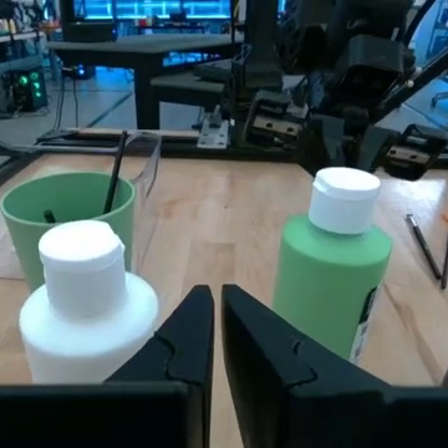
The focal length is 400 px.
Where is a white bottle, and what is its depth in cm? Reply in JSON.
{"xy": [85, 299], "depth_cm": 13.0}
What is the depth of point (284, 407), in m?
0.061
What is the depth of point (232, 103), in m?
0.677
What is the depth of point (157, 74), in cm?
110.0
